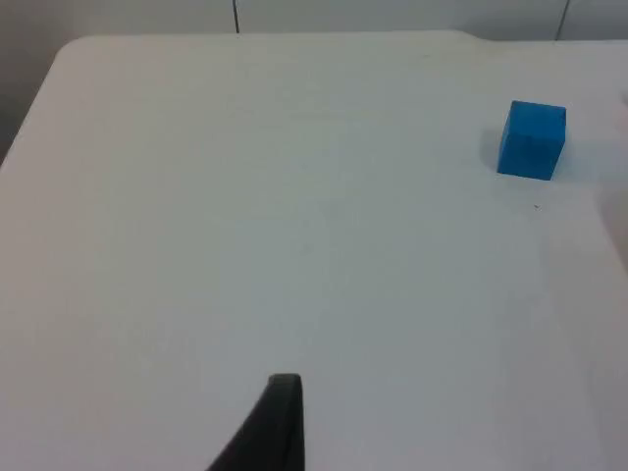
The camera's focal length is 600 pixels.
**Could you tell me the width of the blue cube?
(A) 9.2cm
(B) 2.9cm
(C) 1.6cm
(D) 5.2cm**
D

